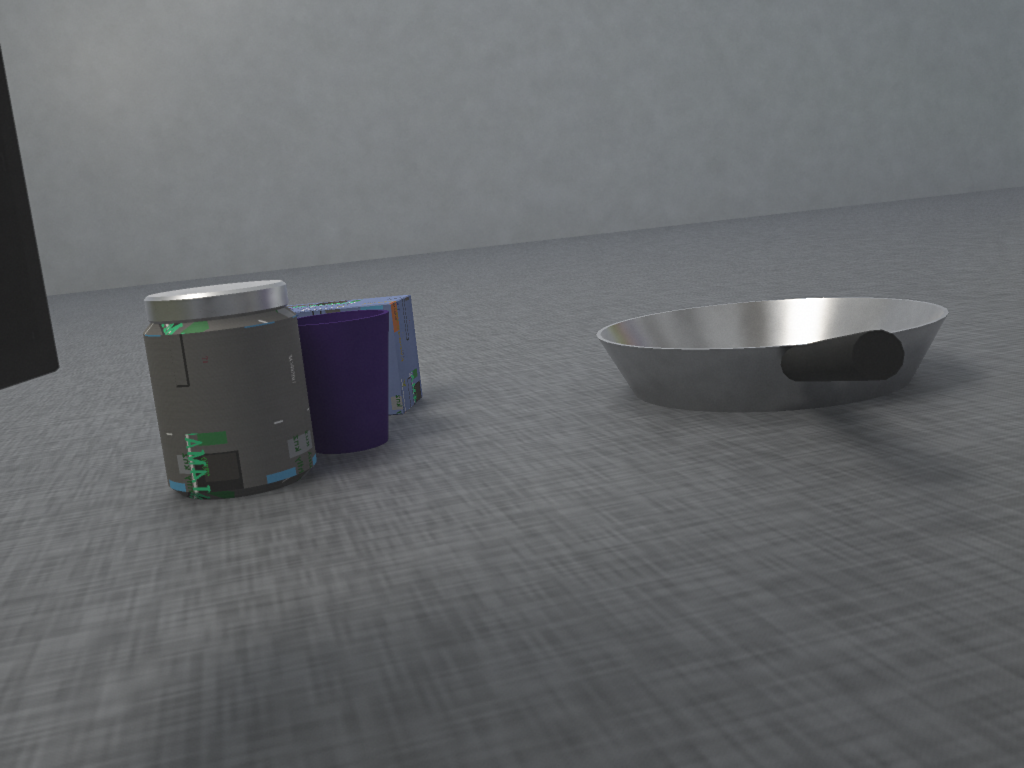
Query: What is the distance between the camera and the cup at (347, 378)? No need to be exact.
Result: 61 centimetres
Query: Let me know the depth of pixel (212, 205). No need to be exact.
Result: 341 centimetres
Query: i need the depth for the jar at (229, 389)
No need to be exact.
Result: 53 centimetres
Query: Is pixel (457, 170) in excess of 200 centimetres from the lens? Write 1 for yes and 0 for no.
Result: 1
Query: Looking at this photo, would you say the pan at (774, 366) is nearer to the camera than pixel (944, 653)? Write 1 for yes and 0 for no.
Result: 0
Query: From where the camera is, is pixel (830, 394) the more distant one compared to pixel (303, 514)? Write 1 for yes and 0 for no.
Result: 1
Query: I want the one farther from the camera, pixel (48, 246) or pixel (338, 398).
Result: pixel (48, 246)
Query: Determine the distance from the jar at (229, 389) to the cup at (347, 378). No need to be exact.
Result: 9 centimetres
